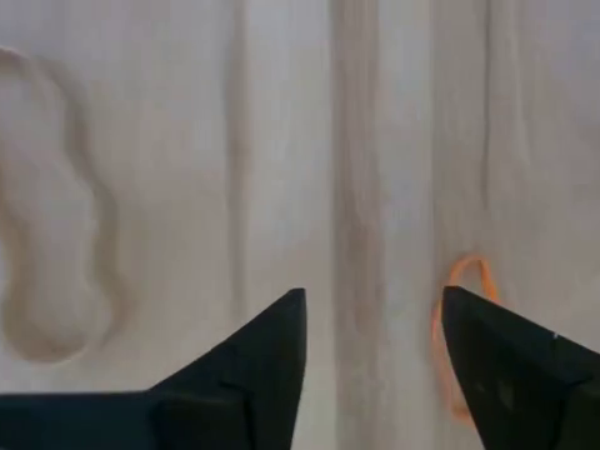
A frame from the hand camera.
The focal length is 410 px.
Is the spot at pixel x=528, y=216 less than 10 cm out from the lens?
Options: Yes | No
No

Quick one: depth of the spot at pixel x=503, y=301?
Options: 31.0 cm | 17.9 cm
17.9 cm

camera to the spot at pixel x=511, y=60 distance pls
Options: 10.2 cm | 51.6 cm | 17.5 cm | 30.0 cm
17.5 cm

